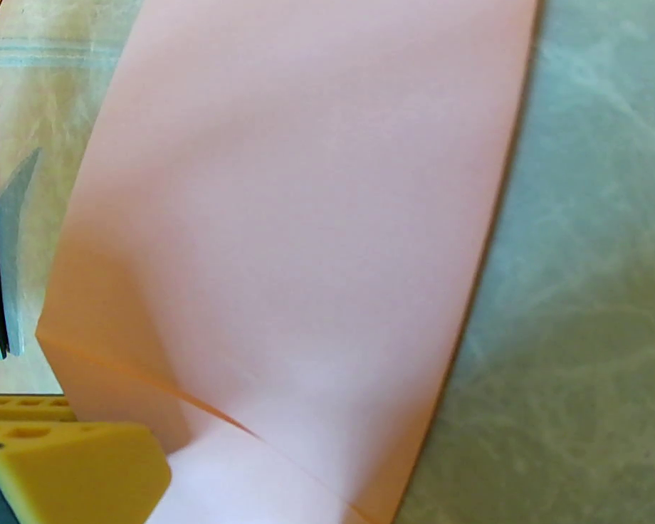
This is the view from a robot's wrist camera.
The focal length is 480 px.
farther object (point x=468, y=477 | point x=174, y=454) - point x=174, y=454
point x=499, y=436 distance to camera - 2.5 inches
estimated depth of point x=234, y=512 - 4.0 inches
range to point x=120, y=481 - 3.2 inches
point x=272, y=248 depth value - 3.4 inches
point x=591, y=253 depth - 2.1 inches
